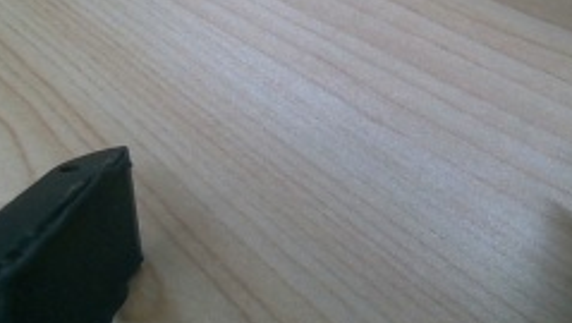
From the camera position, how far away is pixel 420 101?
0.113 meters

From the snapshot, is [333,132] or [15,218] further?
[333,132]

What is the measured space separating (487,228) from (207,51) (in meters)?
0.073

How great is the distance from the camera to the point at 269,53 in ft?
0.396

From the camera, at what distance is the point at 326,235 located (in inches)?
4.02

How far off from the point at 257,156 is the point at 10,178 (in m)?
0.051

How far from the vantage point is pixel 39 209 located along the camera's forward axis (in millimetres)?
68

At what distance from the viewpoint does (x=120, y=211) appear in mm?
82

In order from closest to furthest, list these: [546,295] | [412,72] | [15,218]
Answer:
[15,218]
[546,295]
[412,72]

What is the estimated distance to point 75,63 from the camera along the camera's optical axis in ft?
0.402

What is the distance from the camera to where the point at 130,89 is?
0.119 meters

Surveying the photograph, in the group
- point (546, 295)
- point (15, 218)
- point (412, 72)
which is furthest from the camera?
point (412, 72)

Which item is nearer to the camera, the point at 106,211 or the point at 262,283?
the point at 106,211

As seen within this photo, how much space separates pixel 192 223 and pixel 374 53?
0.182ft

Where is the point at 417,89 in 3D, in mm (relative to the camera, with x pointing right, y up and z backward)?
(30, 16, -114)

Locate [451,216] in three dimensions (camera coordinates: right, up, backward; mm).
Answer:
(33, -11, -102)

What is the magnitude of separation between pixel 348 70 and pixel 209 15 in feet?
0.122

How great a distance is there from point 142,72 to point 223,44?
0.020m

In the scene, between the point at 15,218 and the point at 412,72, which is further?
the point at 412,72

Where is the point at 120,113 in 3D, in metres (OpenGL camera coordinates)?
(-0.036, 0.011, -0.116)

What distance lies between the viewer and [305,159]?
10.9 cm

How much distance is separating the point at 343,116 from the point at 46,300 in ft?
0.224

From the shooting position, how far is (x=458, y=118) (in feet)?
0.362
